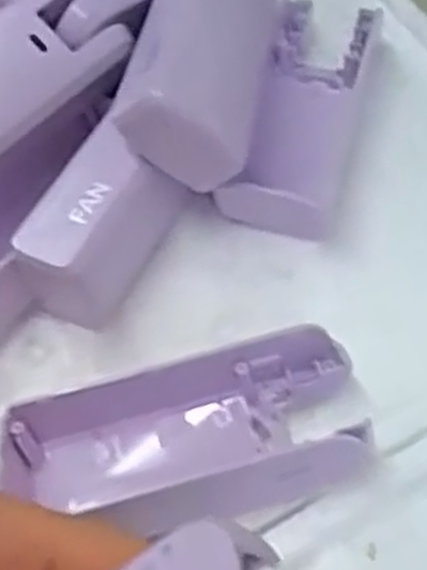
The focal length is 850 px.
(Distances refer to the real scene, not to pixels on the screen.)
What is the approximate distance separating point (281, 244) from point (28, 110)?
10.4 cm

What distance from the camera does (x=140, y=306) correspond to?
317 millimetres

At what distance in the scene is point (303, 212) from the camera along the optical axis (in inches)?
12.09

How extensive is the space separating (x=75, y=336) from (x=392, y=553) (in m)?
0.130

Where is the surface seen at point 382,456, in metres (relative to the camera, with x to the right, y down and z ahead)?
(0.053, 0.052, 0.270)

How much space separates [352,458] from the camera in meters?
0.256

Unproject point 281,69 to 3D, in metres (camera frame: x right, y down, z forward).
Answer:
(0.029, -0.091, 0.350)

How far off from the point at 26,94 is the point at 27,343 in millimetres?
88

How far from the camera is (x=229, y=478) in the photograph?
0.817 ft

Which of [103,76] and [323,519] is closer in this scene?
[323,519]

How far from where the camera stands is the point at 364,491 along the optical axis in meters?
0.270

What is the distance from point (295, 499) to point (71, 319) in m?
0.104

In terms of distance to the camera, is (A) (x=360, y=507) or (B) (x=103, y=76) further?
(B) (x=103, y=76)

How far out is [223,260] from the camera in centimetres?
32.0

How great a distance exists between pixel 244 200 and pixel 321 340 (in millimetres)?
60

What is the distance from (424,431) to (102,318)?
120 millimetres

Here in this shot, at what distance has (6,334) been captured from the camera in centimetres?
31.5

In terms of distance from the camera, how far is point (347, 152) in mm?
337

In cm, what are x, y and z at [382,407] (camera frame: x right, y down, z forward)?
(5.5, 3.9, 28.1)

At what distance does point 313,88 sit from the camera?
352 mm
